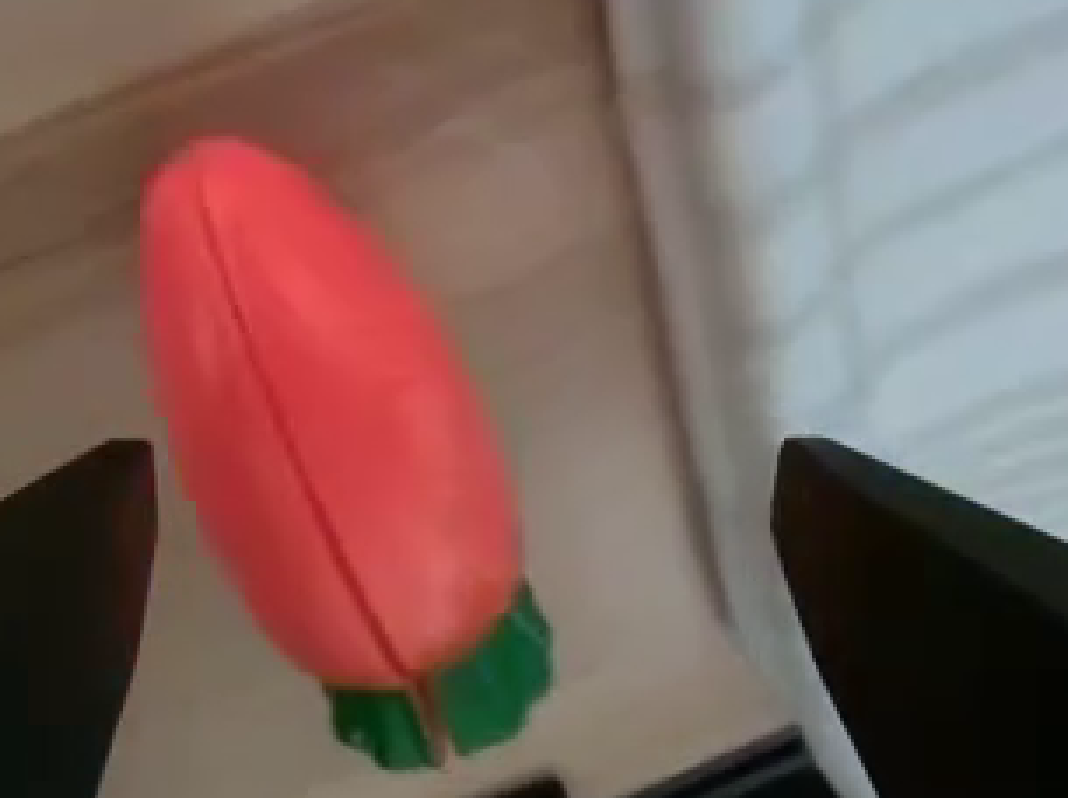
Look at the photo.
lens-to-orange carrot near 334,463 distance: 122 mm
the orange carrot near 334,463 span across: 34 mm
